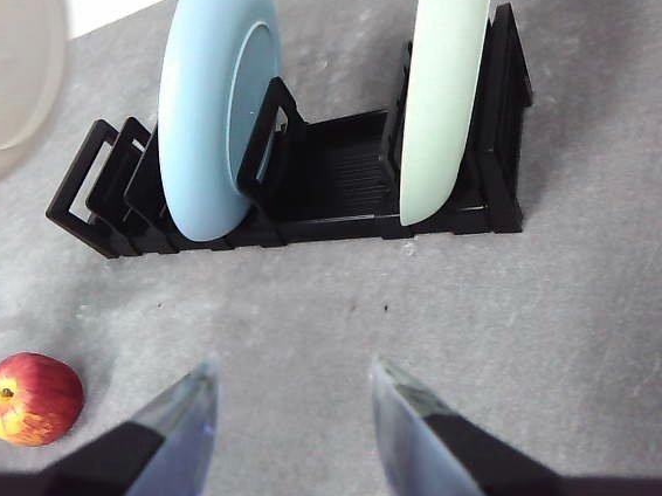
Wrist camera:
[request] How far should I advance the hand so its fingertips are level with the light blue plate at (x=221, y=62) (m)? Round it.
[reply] roughly 0.21 m
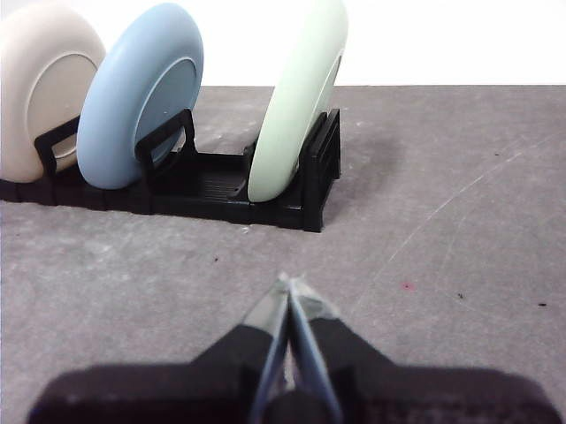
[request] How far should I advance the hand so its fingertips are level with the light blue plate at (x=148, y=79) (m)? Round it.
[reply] roughly 0.24 m
